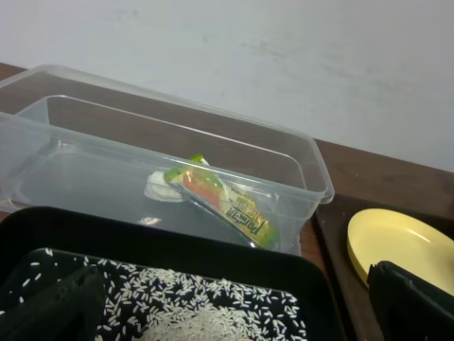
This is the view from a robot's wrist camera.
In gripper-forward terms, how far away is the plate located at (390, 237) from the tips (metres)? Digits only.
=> 0.257
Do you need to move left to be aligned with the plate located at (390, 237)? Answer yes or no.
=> no
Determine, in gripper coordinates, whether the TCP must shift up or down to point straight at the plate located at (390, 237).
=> down
